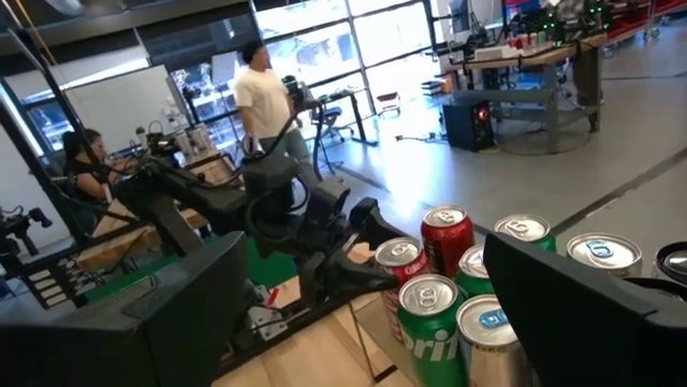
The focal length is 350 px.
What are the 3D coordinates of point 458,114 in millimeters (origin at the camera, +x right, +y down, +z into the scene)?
(1254, -841, 3774)

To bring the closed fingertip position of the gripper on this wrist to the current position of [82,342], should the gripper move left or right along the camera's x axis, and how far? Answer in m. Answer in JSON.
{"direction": "left", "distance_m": 0.046}

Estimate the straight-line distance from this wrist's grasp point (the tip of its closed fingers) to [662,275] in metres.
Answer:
0.25

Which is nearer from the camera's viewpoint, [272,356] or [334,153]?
[272,356]

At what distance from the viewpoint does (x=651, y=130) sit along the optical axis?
10.047 ft

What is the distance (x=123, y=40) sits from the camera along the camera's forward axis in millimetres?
4254

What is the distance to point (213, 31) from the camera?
447.7 centimetres

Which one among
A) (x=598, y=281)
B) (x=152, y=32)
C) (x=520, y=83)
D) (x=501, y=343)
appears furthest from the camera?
(x=152, y=32)

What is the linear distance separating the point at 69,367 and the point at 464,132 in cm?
405.1

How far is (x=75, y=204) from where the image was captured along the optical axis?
5.433 ft

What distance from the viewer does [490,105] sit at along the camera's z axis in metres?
3.67

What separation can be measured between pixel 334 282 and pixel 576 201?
2617 mm

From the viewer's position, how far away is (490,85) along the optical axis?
3.78 meters

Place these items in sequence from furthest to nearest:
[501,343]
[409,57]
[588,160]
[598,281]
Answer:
[409,57], [588,160], [501,343], [598,281]

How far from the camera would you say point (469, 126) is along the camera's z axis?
12.075ft

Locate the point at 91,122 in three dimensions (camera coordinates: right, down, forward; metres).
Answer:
(-2.999, -0.835, 4.117)

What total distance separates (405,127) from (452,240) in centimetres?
458.8

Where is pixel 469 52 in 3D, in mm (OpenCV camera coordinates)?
(1373, -1519, 3770)

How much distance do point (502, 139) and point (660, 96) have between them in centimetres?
170.3

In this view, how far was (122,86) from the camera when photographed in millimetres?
4179

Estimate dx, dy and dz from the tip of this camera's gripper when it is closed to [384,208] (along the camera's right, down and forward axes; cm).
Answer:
(36.3, 12.4, 303.5)

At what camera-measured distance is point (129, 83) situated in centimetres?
420.0

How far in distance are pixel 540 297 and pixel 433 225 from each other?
1.201 feet

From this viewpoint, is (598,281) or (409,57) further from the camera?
(409,57)

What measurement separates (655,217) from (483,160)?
1602 mm

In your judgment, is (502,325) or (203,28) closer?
(502,325)

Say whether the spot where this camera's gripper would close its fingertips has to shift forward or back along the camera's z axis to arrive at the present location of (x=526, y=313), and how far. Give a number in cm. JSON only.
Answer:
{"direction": "back", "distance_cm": 2.1}
